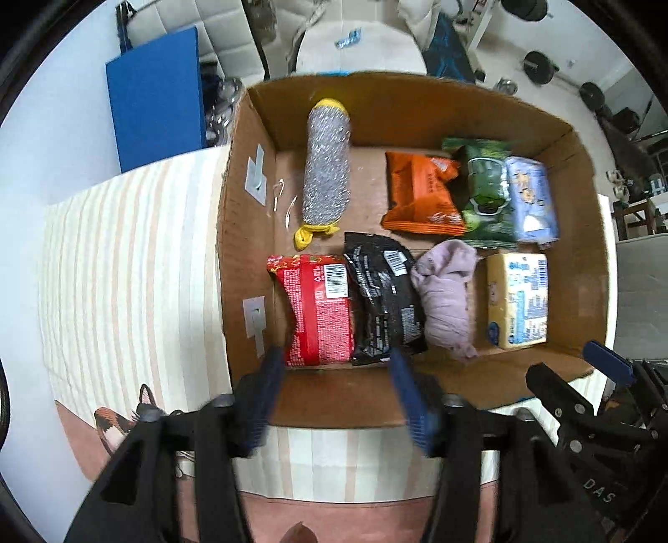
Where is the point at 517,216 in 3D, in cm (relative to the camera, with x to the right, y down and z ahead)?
(18.8, -6.7, 20.9)

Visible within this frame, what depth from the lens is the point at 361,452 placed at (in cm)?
25.2

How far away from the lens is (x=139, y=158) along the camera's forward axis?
0.506m

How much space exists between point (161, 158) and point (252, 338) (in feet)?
2.171

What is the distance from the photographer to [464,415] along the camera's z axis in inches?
2.62

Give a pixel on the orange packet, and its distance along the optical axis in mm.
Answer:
[422,192], 212 mm

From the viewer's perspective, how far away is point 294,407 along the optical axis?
167mm

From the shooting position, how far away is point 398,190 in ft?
0.776

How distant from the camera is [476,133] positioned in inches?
8.03

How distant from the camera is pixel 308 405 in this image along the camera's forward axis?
0.170 m

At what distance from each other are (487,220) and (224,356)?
31.4cm

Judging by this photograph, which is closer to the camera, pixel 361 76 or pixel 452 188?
pixel 361 76

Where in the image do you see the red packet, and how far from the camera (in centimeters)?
[320, 309], 21.5 centimeters

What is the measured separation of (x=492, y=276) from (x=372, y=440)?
0.224 meters

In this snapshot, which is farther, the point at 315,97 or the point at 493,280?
the point at 493,280

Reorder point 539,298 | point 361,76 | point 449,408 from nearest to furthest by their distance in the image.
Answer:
point 449,408 < point 361,76 < point 539,298

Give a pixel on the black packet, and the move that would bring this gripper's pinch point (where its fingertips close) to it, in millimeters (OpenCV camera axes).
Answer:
[382,293], offset (41, -25, 88)

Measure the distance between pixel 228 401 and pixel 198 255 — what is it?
22.7cm

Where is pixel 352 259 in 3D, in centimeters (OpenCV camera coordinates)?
(1.5, -1.8, 21.8)

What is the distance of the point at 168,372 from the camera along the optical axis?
26.2cm
